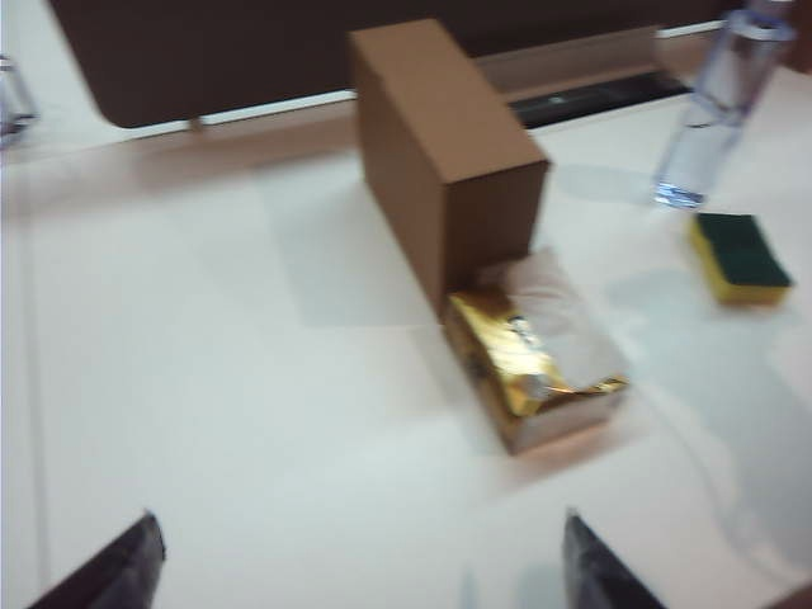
Q1. Starting from the brown cardboard box at pixel (454,170), which way in the image do you go to reach the gold tissue pack: up or down?
1. down
2. up
A1. 1

Q2. Based on the image, should the gripper go right or left to line up with the gold tissue pack?
1. left
2. right
A2. 2

Q3. Gripper stays still; the brown cardboard box at pixel (454,170) moves. Left or right in the image to align?
1. right
2. left
A3. 2

